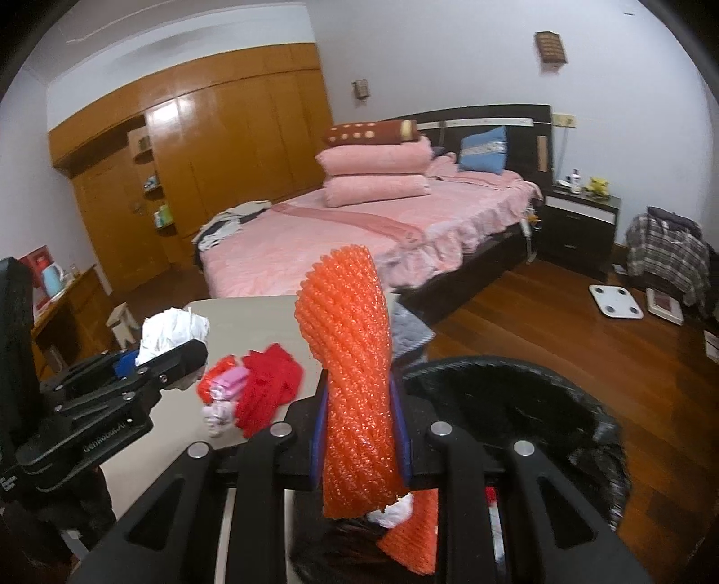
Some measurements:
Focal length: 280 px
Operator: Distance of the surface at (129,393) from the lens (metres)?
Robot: 0.088 metres
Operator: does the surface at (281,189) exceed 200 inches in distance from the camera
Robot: no
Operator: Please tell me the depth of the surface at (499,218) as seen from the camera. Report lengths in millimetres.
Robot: 1248 millimetres
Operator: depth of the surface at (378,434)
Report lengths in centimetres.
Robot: 9.2 centimetres
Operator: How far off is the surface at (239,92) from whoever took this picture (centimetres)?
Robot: 230.6 centimetres
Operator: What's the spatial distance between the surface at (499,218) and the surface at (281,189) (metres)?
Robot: 2.792 metres
